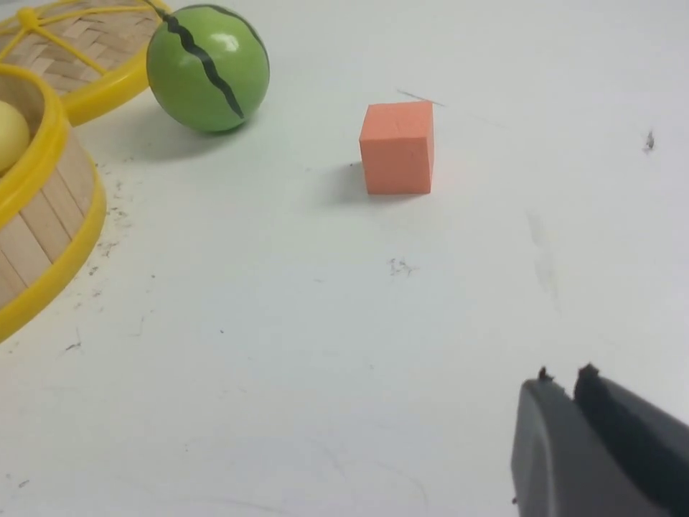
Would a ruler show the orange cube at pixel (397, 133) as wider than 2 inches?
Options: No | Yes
No
